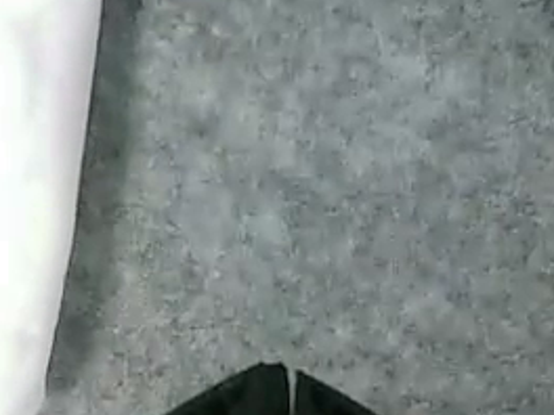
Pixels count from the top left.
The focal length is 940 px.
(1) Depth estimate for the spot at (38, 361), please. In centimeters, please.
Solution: The depth is 21.7cm.
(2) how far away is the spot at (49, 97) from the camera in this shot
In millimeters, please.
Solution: Close to 199mm.
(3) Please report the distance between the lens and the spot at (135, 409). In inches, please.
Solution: It's about 8.9in away.
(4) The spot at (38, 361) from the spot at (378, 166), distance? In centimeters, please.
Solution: approx 8.8cm
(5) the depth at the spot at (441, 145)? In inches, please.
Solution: 7.7in, roughly.
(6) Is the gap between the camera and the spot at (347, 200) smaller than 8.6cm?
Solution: no
